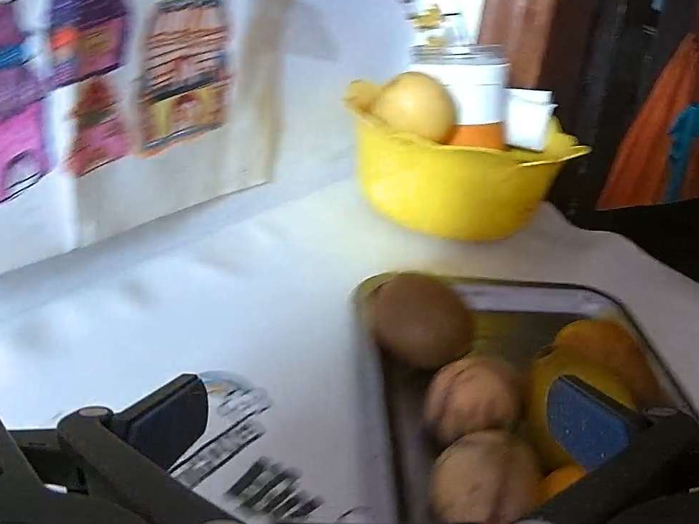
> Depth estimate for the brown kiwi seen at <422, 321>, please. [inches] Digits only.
11
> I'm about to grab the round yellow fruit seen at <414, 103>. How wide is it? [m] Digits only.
0.06
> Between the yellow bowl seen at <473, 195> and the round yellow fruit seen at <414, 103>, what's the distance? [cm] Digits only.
9
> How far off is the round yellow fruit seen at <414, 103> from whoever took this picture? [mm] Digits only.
366
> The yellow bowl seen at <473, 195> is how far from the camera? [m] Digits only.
0.40
